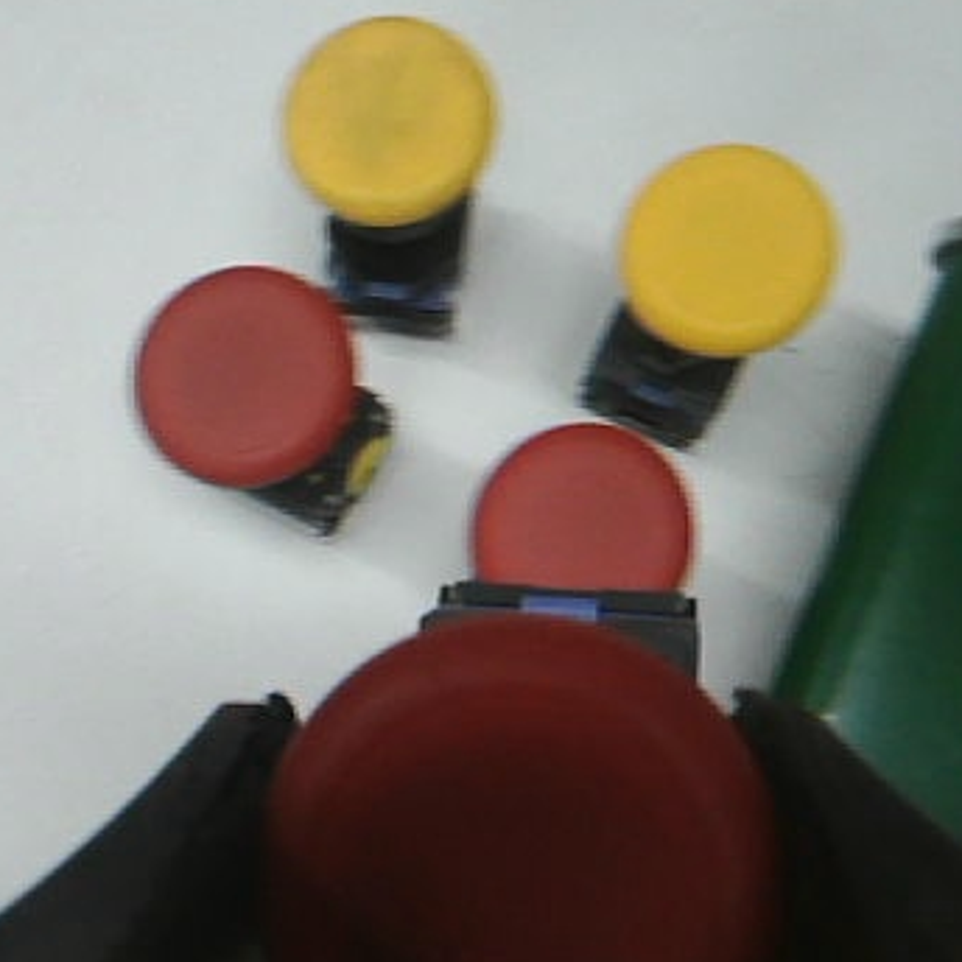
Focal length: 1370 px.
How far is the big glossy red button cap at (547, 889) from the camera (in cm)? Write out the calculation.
Real span: about 3.7 cm
Edges: (267, 889), (776, 889)
Span in pixels = 776 - 267 = 509 px
Depth = focal length * real span / span in pixels = 1370 * 3.7 / 509 = 10.0 cm
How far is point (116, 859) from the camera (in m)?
0.092
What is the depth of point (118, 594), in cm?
30.0
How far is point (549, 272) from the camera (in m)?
0.314
